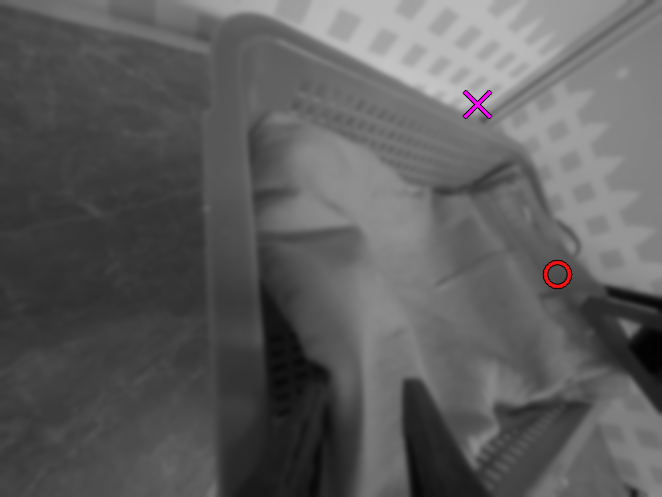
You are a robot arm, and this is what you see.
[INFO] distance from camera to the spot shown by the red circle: 9.8 inches.
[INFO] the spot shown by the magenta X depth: 21.1 inches.
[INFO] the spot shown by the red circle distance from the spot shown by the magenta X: 16.7 inches.
